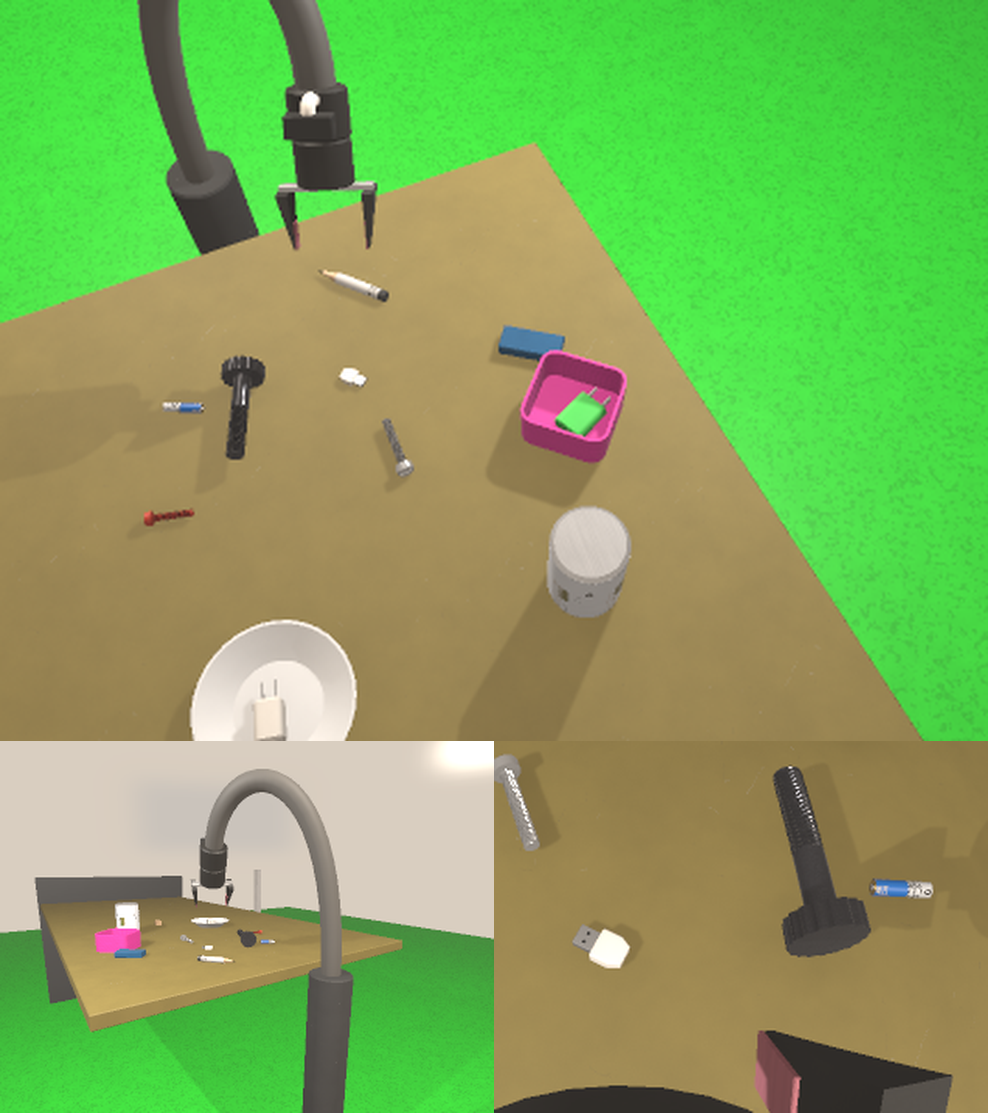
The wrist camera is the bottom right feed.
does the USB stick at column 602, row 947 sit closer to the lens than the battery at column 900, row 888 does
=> Yes.
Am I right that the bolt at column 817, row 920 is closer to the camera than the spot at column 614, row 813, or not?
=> Yes.
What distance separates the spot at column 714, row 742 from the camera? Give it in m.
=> 0.359m.
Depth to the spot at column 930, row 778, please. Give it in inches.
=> 15.5in.
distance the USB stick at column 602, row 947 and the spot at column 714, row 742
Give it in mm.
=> 175mm.
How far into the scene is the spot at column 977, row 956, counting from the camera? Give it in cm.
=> 33.9cm.
